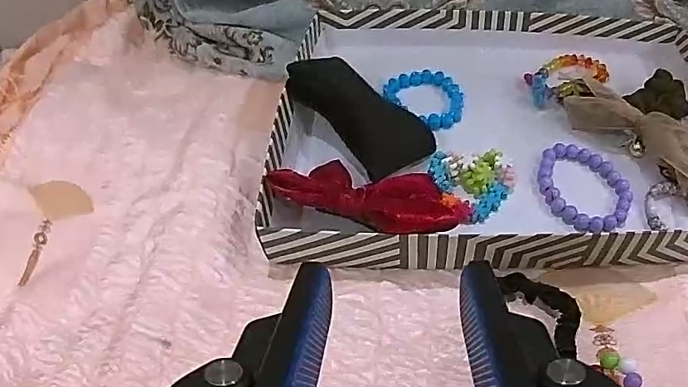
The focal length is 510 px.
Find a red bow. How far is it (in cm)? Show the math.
Pixel: (399, 192)
Endpoints: (266, 182), (469, 212)
Span in the image = √((469 - 266)² + (212 - 182)²) = 205 px
Real span ≈ 11.8 cm
Distance from the camera = focal length × real span / span in the image = 510 × 11.8 / 205 = 29.4 cm
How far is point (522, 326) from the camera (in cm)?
9.3
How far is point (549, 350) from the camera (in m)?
0.087
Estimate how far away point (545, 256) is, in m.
0.264
